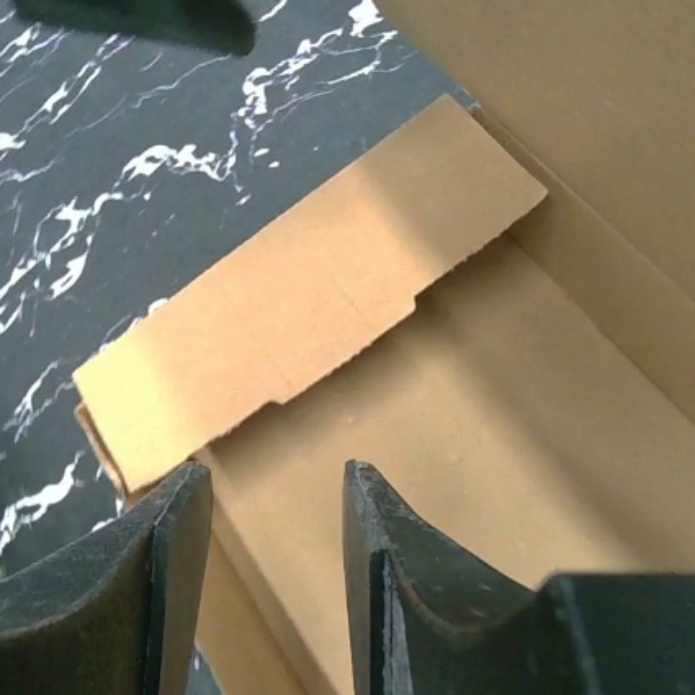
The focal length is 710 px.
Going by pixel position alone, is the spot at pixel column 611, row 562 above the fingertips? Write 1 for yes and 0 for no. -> 0
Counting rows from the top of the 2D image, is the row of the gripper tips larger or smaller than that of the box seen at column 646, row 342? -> larger
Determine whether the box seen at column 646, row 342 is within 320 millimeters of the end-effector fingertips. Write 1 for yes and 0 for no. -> 1
